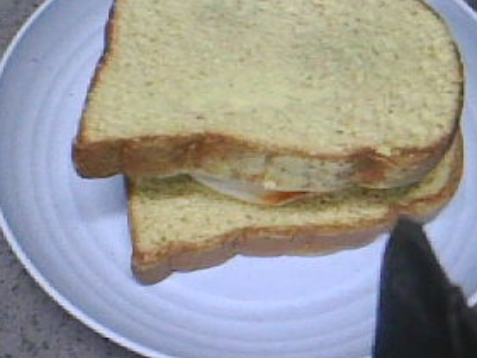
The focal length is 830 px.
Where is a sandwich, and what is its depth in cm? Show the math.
Location: (274, 111)
Edge pixels: (80, 123), (459, 123)
Size in pixels = 459 - 80 = 379 px
Actual size ~ 13.7 cm
Depth = focal length * actual size / size in pixels = 830 * 13.7 / 379 = 30.0 cm
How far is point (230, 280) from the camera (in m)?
0.329
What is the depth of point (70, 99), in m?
0.377
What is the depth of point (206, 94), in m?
0.308
